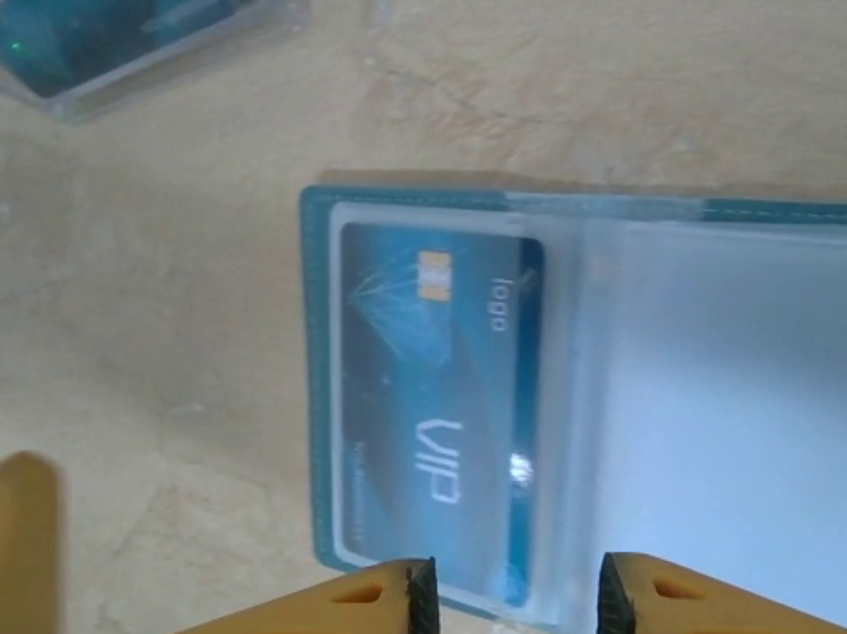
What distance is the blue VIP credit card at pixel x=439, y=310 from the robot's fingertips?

8 cm

